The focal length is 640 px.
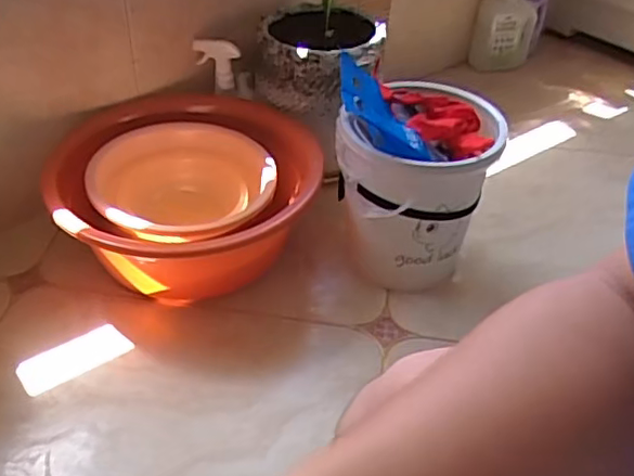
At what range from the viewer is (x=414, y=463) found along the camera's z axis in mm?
253

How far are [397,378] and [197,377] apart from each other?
0.615 m

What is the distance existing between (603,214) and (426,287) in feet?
1.384

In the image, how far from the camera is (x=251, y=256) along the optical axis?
948 millimetres

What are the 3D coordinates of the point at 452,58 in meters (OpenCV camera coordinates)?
(0.355, -0.477, 1.742)

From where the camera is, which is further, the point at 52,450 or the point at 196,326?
the point at 196,326

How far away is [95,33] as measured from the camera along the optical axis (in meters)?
1.087

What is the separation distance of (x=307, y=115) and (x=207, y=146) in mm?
193

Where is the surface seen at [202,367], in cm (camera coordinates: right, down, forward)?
(-17.5, 19.5, 95.5)

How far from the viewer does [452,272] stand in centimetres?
113.7

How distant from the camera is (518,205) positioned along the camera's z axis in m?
1.303

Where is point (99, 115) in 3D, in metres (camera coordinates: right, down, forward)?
(-0.404, -0.227, 1.159)

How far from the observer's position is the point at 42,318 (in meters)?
1.012

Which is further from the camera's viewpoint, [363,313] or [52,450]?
[363,313]

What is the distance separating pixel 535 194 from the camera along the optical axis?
133.0cm

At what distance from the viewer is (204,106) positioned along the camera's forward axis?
118.1cm

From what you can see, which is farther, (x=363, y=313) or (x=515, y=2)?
(x=515, y=2)

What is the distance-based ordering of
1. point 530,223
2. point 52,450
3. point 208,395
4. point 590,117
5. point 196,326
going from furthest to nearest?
point 590,117
point 530,223
point 196,326
point 208,395
point 52,450

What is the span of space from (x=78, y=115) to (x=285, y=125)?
0.381m

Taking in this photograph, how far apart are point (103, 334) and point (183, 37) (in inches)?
23.00

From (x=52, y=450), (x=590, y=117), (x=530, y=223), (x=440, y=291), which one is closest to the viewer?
(x=52, y=450)

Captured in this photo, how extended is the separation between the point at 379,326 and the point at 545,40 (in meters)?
1.073

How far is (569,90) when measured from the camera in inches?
65.01
